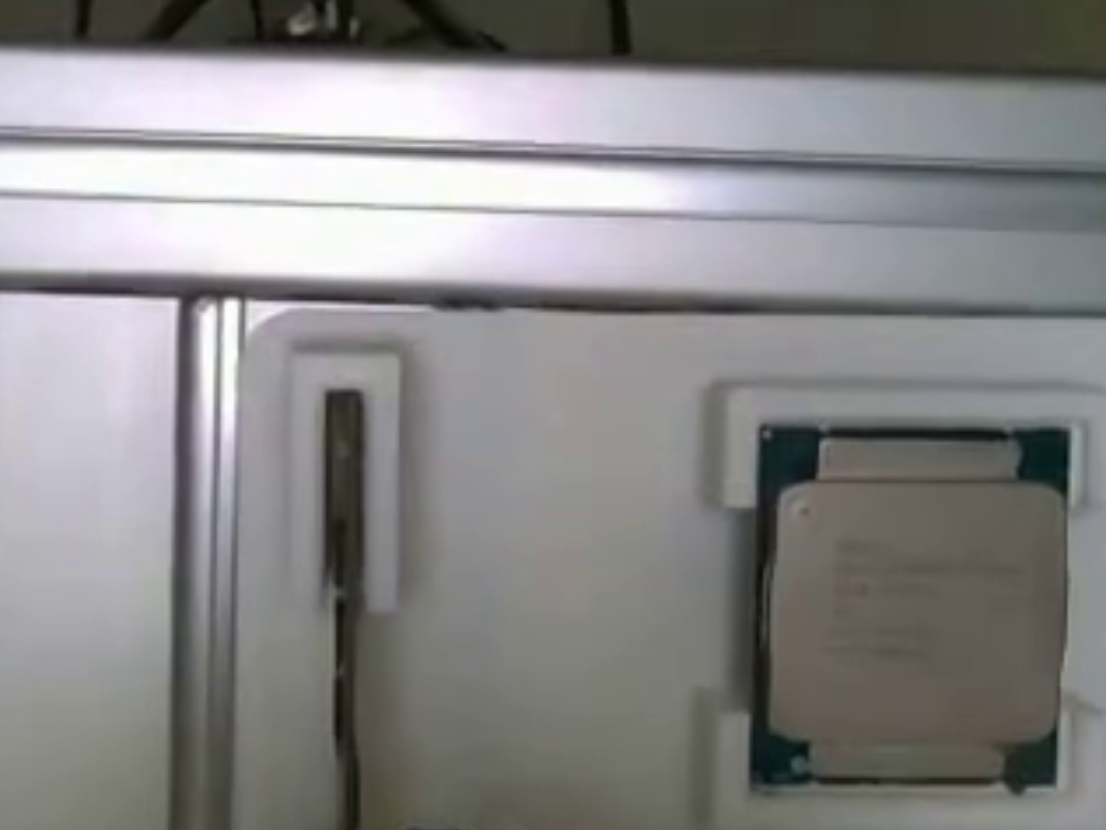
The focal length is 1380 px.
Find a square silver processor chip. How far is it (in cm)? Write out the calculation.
Position in the image: (915, 597)
Endpoints: (768, 626), (1065, 626)
Size in the image = 1065 - 768 = 297 px
Actual size ≈ 4.1 cm
Distance = focal length × actual size / size in the image = 1380 × 4.1 / 297 = 19.1 cm
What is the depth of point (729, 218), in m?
0.210
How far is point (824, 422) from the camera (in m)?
0.194
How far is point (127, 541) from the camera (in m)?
0.214
